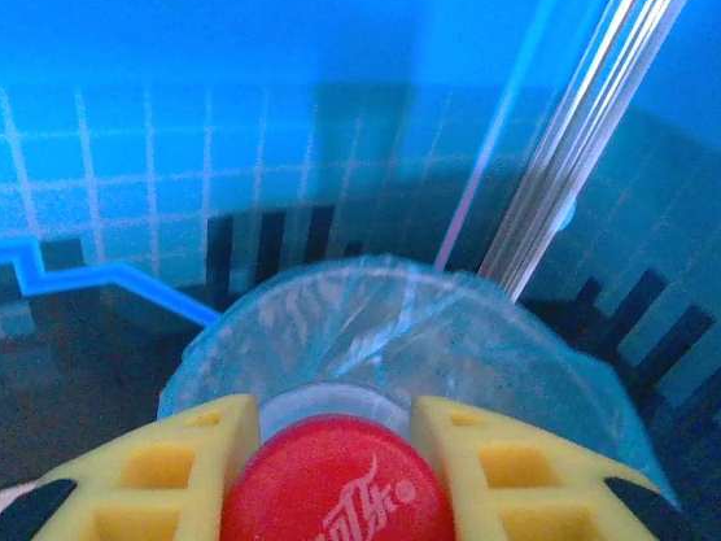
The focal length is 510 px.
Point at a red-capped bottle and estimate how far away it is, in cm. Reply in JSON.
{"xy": [335, 489], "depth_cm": 6.6}
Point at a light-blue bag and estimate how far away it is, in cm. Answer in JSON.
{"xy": [302, 308], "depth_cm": 35.1}
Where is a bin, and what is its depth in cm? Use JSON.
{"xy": [396, 295], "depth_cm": 38.5}
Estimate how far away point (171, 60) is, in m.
0.298
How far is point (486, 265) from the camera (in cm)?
55.9
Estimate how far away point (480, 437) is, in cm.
7.3
